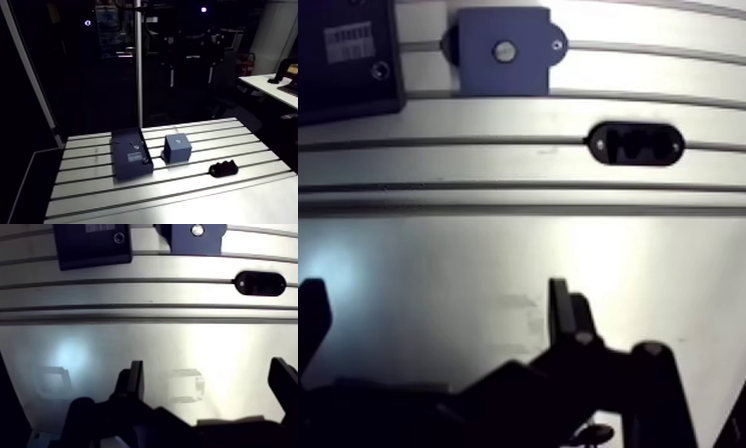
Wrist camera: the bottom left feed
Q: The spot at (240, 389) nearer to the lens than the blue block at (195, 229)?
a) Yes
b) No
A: b
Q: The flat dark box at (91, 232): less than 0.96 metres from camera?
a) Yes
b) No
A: a
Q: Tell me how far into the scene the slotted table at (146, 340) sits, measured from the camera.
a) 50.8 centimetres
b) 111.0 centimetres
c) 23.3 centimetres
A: a
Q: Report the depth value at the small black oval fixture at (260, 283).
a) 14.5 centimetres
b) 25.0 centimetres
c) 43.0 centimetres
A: c
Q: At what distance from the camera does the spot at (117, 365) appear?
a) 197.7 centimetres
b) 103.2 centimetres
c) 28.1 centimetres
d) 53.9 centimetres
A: d
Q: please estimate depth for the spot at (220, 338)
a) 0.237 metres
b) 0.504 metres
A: b
